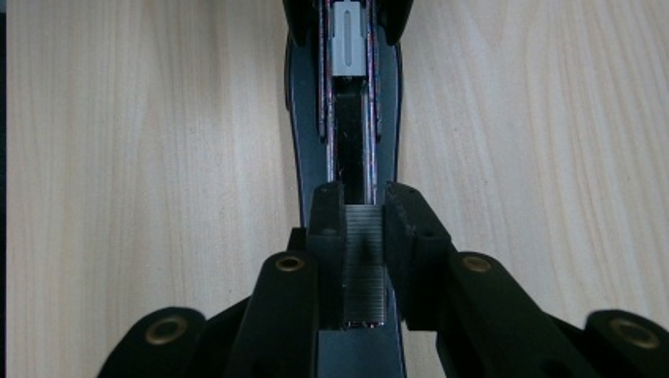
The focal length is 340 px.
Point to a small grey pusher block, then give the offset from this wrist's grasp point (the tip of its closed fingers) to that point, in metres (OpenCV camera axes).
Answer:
(349, 43), offset (-0.004, -0.050, -0.011)

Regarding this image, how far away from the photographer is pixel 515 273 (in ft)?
0.51

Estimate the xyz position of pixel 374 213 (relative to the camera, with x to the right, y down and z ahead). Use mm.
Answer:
(12, 7, 100)

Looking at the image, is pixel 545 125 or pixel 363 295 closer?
pixel 363 295

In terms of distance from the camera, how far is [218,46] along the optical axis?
0.17 meters

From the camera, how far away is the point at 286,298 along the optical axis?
6.1 centimetres

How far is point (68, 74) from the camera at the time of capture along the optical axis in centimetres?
16.5

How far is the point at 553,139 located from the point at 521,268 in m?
0.06

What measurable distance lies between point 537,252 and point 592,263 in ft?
0.09

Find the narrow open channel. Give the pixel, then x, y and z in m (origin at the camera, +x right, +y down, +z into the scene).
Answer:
(352, 148), at (0.006, -0.013, 0.110)

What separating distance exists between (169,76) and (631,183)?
8.98 inches

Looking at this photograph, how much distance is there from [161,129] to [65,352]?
0.11m

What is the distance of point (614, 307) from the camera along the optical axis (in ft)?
0.51

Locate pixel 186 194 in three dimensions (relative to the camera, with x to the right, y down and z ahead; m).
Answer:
(-0.068, 0.003, 0.159)

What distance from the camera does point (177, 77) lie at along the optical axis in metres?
0.17

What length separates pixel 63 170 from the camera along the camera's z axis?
0.16 m

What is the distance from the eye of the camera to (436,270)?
0.07 m

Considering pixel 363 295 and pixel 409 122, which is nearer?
pixel 363 295

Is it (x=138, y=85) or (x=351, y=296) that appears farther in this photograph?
(x=138, y=85)
